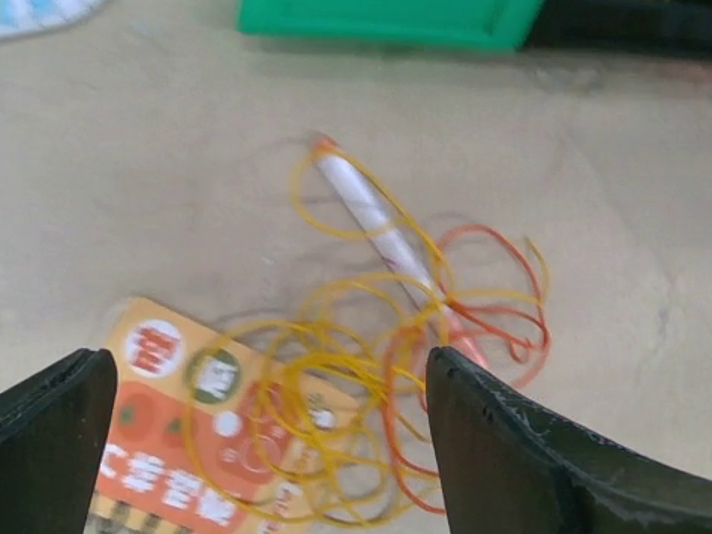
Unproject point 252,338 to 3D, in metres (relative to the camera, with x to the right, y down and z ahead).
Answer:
(-0.043, 0.029, 0.264)

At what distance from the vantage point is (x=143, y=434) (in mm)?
239

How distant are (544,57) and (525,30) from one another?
0.167 feet

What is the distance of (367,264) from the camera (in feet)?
0.93

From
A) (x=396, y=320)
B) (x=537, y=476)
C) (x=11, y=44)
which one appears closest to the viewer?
(x=537, y=476)

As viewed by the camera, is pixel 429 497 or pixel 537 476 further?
pixel 429 497

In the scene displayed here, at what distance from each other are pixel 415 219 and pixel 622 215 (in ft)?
0.37

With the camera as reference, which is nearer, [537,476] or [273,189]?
[537,476]

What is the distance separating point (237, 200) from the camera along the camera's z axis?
10.41 inches

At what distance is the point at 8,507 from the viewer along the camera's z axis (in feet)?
0.29

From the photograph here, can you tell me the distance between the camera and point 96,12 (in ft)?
0.81

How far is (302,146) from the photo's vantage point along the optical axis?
0.28 metres

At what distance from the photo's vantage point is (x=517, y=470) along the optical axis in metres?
0.09

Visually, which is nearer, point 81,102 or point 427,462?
point 81,102

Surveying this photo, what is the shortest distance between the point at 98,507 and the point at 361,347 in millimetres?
122

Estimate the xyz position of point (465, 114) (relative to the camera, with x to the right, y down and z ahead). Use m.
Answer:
(0.050, -0.070, 0.302)

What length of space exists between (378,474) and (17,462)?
0.684 ft

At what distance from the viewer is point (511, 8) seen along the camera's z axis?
26.1 cm

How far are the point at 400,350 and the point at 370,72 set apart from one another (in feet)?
0.41

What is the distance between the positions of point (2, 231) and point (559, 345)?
250mm

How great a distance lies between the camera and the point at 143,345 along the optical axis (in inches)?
9.48

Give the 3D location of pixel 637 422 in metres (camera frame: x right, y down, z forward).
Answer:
(0.138, 0.076, 0.331)

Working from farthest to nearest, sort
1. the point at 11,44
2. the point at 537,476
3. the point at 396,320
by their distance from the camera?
1. the point at 396,320
2. the point at 11,44
3. the point at 537,476
